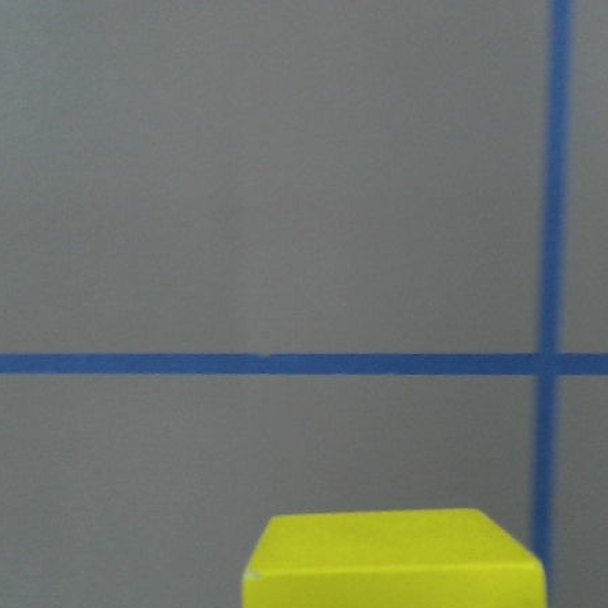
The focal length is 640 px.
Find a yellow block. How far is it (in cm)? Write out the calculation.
Location: (395, 583)
Edge pixels: (243, 583), (544, 583)
Span in the image = 544 - 243 = 301 px
Physical span ≈ 4.9 cm
Depth = focal length · physical span / span in the image = 640 · 4.9 / 301 = 10.4 cm
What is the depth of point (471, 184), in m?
0.287
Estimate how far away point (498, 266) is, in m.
0.285
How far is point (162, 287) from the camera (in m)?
0.299
